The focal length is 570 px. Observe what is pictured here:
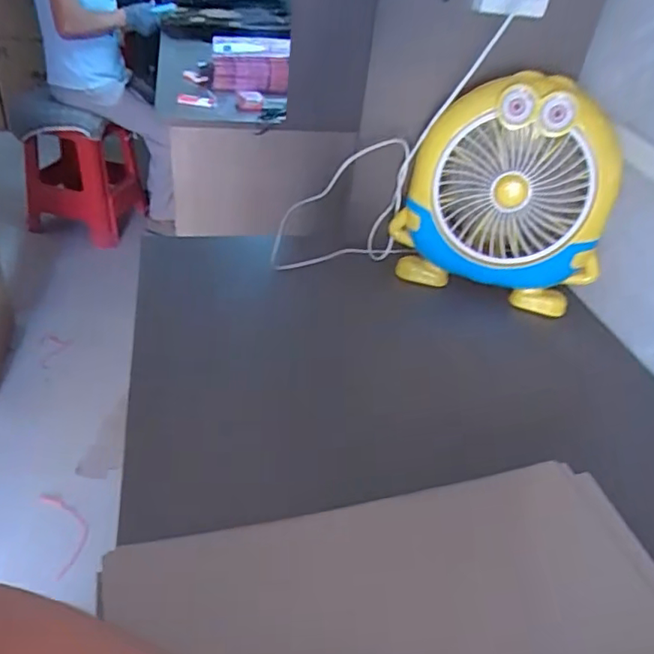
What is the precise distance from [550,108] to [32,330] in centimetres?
176.8

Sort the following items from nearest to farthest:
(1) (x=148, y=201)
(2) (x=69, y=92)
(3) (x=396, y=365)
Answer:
(3) (x=396, y=365)
(2) (x=69, y=92)
(1) (x=148, y=201)

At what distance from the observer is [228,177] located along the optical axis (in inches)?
60.37

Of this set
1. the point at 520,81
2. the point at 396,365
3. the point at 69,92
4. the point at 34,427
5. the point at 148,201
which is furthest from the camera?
the point at 148,201

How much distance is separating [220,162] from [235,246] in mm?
736

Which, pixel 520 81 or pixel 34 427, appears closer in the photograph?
pixel 520 81

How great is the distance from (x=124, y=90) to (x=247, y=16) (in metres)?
0.519

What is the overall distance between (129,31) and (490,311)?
2.131 meters

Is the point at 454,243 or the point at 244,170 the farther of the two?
the point at 244,170

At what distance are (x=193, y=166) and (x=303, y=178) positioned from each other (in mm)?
295

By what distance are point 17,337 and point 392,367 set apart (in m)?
1.432

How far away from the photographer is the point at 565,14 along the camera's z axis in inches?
28.59

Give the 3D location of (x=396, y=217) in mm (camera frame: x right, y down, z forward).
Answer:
(93, -147, 769)

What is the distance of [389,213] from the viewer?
81.4 cm

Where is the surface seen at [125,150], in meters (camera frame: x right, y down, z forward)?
(-0.788, -0.690, 2.231)

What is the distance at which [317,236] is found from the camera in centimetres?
85.8

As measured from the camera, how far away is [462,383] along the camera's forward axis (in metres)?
0.864

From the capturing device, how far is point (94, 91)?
2033 millimetres

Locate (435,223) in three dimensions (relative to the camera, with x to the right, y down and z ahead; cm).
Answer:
(13.7, -13.0, 72.4)

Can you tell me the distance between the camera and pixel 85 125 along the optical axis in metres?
2.045

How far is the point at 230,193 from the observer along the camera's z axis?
5.278 feet

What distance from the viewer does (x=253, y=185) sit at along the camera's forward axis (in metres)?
1.556

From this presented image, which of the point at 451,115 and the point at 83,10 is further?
the point at 83,10
